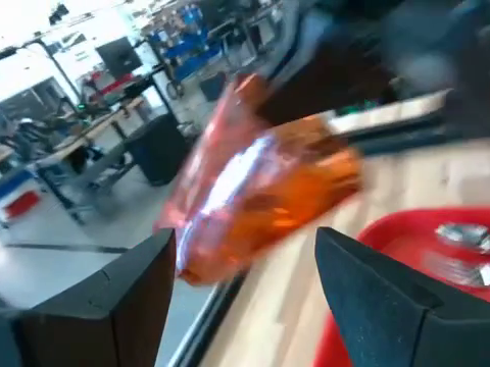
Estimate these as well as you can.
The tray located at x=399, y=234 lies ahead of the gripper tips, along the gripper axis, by 0.23 m.
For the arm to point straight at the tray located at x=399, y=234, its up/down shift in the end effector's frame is 0.12 m down.
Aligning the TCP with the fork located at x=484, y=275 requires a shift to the right.
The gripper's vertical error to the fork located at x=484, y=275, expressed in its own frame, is 0.12 m down.
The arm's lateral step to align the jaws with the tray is 0.19 m right.
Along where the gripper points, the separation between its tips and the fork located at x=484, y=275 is 0.15 m.
